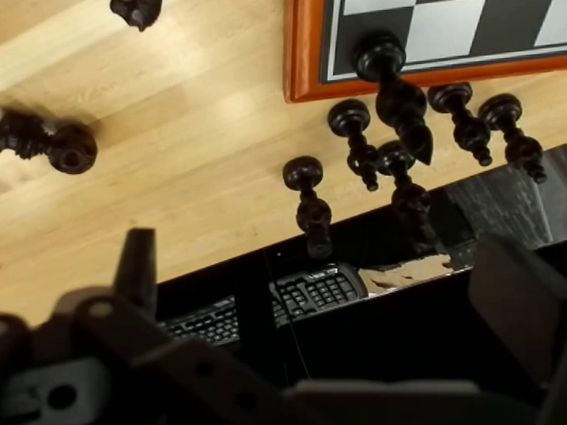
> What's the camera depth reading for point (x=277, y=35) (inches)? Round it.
13
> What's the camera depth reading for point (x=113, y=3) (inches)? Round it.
12
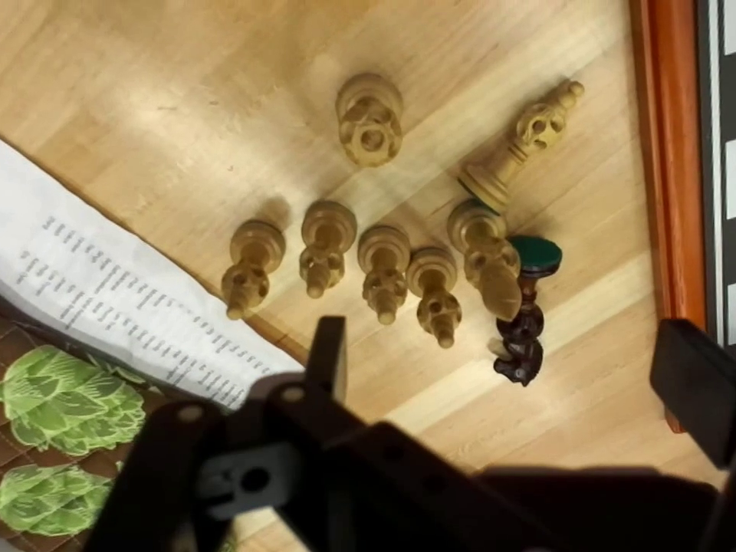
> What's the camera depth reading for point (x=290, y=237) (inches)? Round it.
11
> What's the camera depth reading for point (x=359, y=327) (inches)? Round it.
12
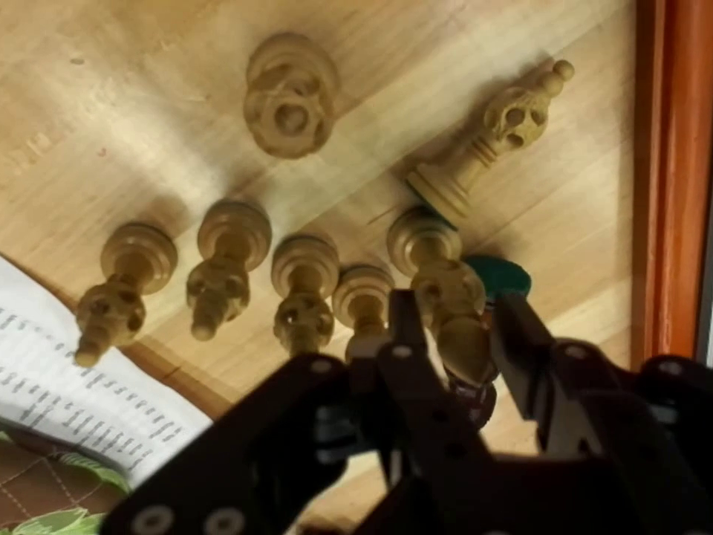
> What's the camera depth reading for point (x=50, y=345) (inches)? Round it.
9
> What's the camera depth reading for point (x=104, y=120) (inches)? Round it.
7
